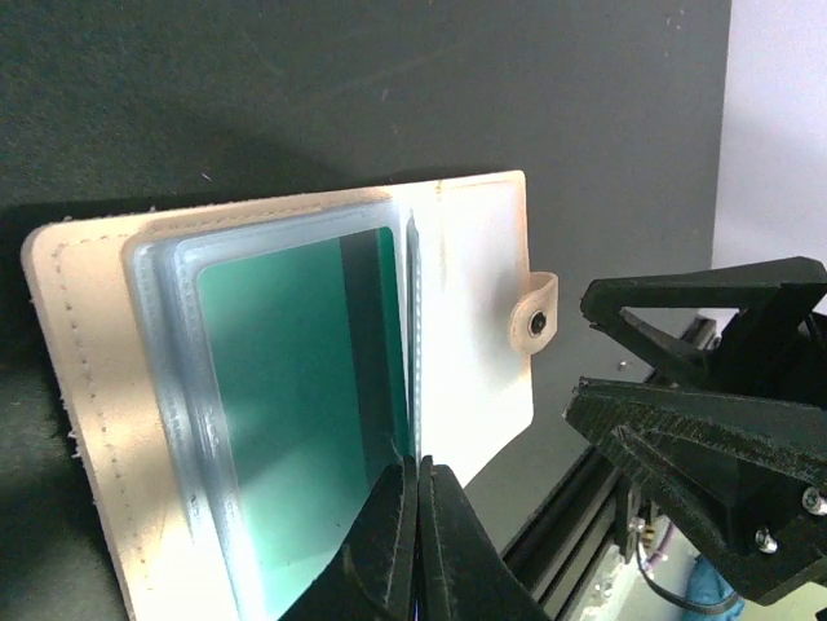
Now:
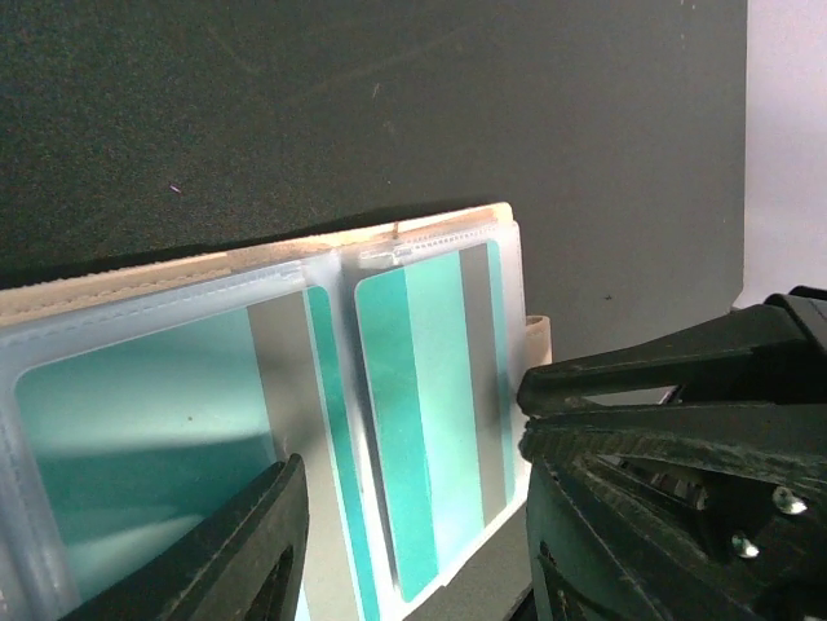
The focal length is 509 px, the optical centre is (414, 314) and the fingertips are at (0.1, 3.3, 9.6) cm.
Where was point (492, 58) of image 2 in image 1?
[491, 69]
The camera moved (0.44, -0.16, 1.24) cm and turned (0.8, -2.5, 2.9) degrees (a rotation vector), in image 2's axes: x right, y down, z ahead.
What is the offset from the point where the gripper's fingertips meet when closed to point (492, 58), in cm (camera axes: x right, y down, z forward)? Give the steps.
Match in image 1: (491, 69)
Lens distortion: small
With the camera's turn undone = (491, 69) rotated by (-0.8, 2.5, -2.9) degrees = (501, 72)
Disparity in y = 72 - 58 = 14 px
Pixels from centre = 72 - 314 = -242 px
Depth = (focal length * move down - pixels from centre * move ahead) / disparity = (509 * (-0.16) - (-242) * 1.24) / 14 = (-81.44 - (-300.08)) / 14 = 218.64 / 14 = 15.6 cm
Right of the camera = (x - centre x) * depth / focal length = (492 - 414) * 15.6 / 509 = 2.4 cm
Down from the camera = (y - centre y) * depth / focal length = (58 - 314) * 15.6 / 509 = -7.8 cm
From the fingertips = (right, down, depth) - fingertips = (2.4, -7.8, 15.6) - (0.1, 3.3, 9.6) = (2.3, -11.1, 6.0) cm
Between the fingers? no
